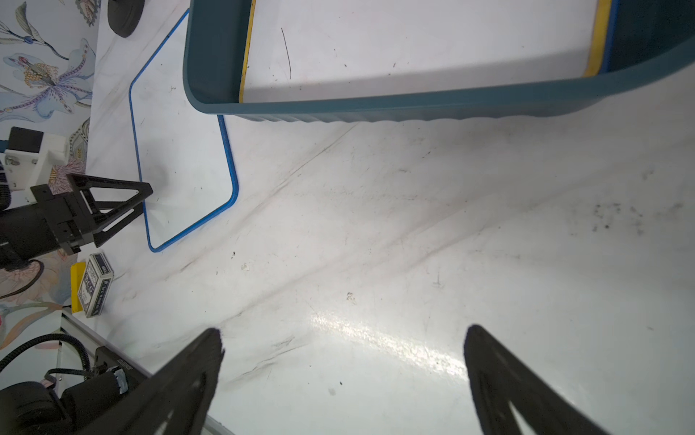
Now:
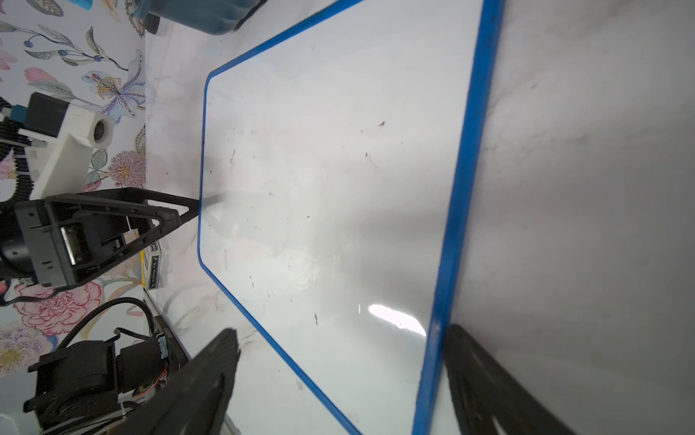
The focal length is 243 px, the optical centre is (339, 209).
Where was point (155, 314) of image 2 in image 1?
[95, 347]
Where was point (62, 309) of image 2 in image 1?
out of view
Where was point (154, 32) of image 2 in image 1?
[121, 34]
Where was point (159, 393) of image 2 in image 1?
on the gripper
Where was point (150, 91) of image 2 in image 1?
[104, 93]
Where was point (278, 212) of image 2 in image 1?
[314, 259]
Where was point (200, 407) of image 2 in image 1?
on the gripper
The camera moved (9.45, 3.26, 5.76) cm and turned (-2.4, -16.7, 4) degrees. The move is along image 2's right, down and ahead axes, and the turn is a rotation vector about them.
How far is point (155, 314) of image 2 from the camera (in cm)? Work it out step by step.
In image 1: (95, 347)
Lens distortion: small, but non-square pixels can throw off triangulation
Depth by eye ≈ 48.4 cm
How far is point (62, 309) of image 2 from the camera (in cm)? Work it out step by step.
In image 1: out of view, so can't triangulate
Depth by eye ≈ 56.8 cm
